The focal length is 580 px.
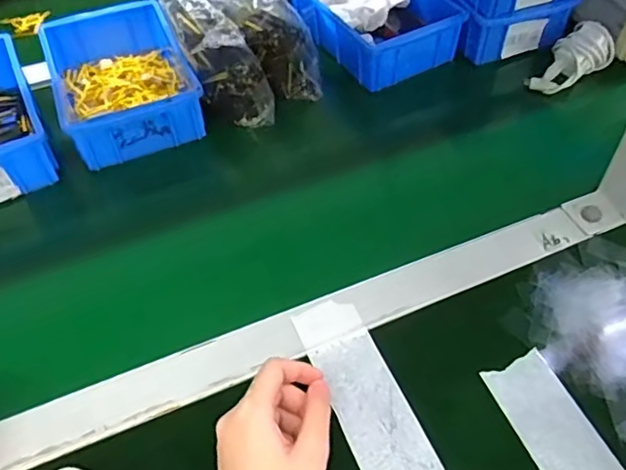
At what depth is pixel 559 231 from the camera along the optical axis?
1.733ft

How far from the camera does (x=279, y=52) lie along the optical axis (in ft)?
2.042

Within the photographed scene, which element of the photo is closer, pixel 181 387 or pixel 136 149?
pixel 181 387

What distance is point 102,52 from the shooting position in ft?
2.297

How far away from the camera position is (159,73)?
26.92 inches

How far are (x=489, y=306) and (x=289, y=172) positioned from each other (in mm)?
359

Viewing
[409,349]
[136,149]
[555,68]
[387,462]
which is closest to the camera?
[387,462]

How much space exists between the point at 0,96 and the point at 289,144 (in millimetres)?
337

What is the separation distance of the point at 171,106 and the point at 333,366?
0.305 meters

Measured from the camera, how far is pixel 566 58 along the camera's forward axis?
0.674 m

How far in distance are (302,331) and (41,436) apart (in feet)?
0.660

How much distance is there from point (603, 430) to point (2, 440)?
0.433 meters

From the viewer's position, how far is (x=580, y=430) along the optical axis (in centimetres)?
41.3

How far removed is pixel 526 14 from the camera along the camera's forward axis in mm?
669

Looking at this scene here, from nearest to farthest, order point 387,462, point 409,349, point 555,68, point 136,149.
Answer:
point 387,462
point 409,349
point 136,149
point 555,68

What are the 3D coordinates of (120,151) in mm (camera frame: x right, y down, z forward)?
(-193, -84, 587)

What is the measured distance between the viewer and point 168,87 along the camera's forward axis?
659 millimetres

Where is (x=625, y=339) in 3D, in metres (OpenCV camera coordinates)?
(0.252, 0.084, 0.462)

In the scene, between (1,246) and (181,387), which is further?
(1,246)

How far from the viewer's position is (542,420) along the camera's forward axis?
0.417 meters

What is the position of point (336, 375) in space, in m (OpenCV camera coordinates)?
(0.019, 0.106, 0.442)

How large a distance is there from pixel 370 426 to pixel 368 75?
0.398 meters
